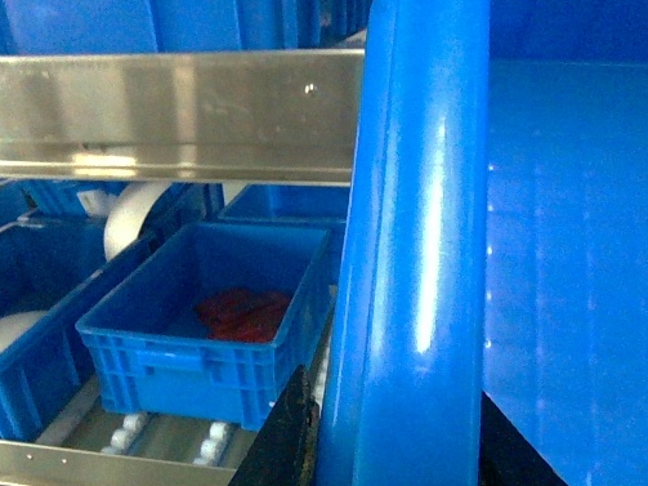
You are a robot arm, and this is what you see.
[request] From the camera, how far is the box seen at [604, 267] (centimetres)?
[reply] approximately 23.0 cm
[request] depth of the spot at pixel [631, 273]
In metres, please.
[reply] approximately 0.229 m
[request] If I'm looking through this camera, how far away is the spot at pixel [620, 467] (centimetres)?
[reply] approximately 20.0 cm
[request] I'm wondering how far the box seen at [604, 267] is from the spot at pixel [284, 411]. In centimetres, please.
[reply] approximately 19.7 cm
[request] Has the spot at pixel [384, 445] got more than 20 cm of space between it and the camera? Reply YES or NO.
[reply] NO
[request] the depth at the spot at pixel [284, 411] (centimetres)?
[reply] approximately 8.6 cm
